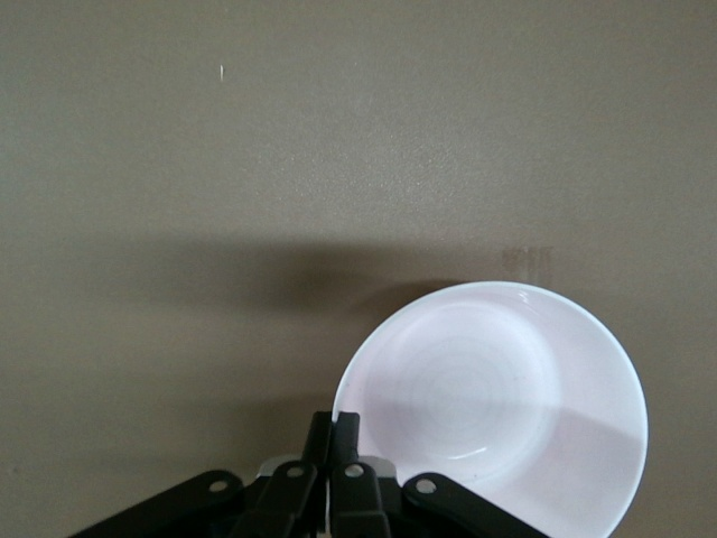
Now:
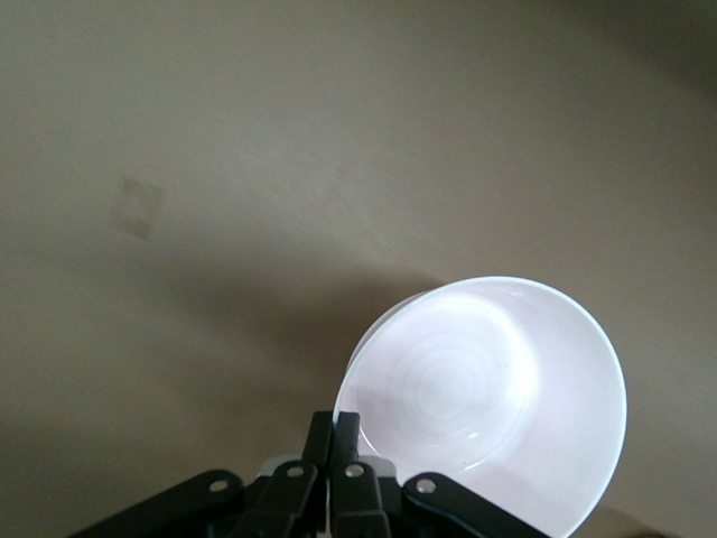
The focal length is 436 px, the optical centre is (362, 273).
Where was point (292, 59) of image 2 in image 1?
[658, 18]
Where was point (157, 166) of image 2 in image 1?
[535, 213]
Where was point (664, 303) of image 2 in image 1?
out of view
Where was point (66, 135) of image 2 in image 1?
[427, 217]
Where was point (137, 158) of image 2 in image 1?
[510, 213]
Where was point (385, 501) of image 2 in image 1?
on the gripper
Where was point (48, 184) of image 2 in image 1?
[425, 280]
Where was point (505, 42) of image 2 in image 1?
out of view
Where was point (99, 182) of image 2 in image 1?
[477, 256]
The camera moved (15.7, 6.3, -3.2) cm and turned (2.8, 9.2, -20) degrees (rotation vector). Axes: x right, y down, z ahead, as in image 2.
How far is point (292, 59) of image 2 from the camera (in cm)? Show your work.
Same point in image 1: (658, 18)
Lens distortion: small
Without the rotation = (658, 18) rotated by (-2.8, -9.2, 20) degrees = (617, 159)
Disparity in x = 617 − 292 = 325 px
Pixels from centre = 617 − 362 = 255 px
Depth = (focal length × move right − pixels from centre × move ahead) / disparity = (436 × 15.7 − 255 × (-3.2)) / 325 = (6845.2 − (-816)) / 325 = 7661.2 / 325 = 23.6 cm
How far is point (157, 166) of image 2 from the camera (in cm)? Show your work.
Same point in image 1: (535, 213)
Lens distortion: small
Without the rotation = (535, 213) rotated by (-2.8, -9.2, 20) degrees = (465, 284)
Disparity in x = 465 − 157 = 308 px
Pixels from centre = 465 − 362 = 103 px
Depth = (focal length × move right − pixels from centre × move ahead) / disparity = (436 × 15.7 − 103 × (-3.2)) / 308 = (6845.2 − (-329.6)) / 308 = 7174.8 / 308 = 23.3 cm
